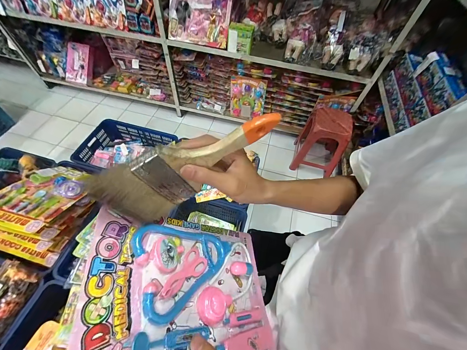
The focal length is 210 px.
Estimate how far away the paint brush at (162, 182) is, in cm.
24.8
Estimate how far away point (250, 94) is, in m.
1.731
